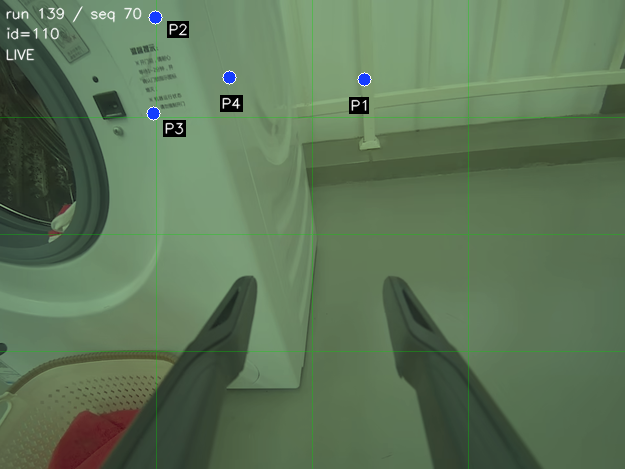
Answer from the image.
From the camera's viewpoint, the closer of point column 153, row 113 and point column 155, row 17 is point column 155, row 17.
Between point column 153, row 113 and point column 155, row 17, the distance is 6.6 cm.
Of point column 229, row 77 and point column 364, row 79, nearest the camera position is point column 229, row 77.
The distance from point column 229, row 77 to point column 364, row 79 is 73.7 cm.
